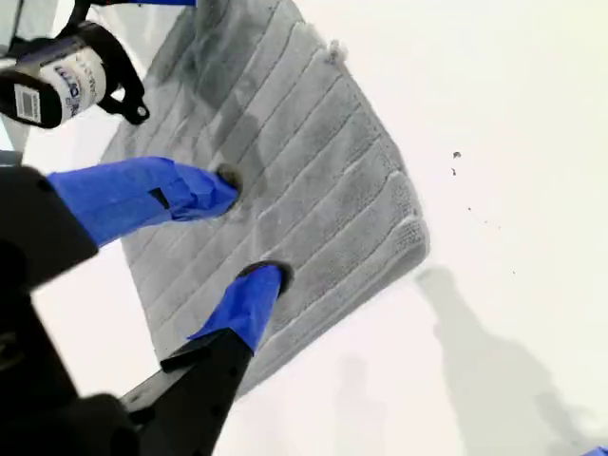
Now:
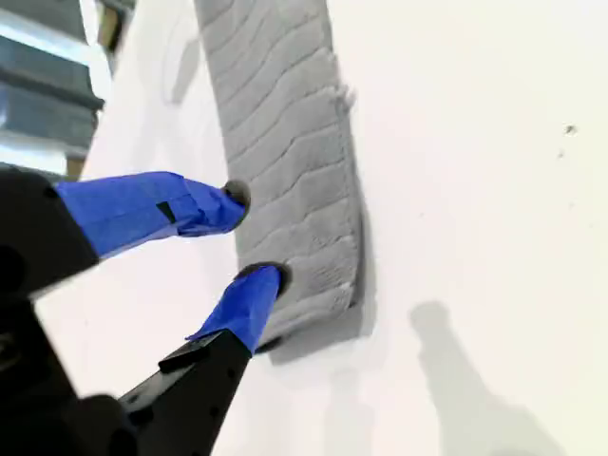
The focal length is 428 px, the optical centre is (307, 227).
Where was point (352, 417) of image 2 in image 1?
[328, 416]
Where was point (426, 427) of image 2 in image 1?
[390, 409]
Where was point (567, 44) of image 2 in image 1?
[443, 90]
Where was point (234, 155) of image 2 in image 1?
hidden
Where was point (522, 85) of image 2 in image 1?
[415, 124]
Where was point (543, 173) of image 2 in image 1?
[442, 191]
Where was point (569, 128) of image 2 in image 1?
[455, 155]
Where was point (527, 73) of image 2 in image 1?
[418, 114]
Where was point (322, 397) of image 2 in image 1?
[299, 405]
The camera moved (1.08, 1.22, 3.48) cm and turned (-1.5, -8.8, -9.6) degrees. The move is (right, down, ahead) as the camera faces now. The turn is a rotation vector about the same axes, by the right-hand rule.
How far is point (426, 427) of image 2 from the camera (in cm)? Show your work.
Match in image 1: (390, 409)
Lens distortion: small
With the camera's turn undone = (390, 409) rotated by (1.5, 8.8, 9.6) degrees = (427, 419)
Parallax in y = 419 - 427 = -8 px, too small to triangulate
Depth by eye: about 19.9 cm
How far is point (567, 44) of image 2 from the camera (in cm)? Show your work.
Match in image 1: (443, 90)
Lens distortion: small
With the camera's turn undone = (443, 90) rotated by (1.5, 8.8, 9.6) degrees = (545, 100)
Parallax in y = 100 - 44 = 56 px
Pixels from centre = 100 - 227 = -127 px
Depth = (focal length * move down - pixels from centre * move ahead) / parallax = (428 * 1.22 - (-127) * 3.48) / 56 = (522.16 - (-441.96)) / 56 = 964.12 / 56 = 17.2 cm
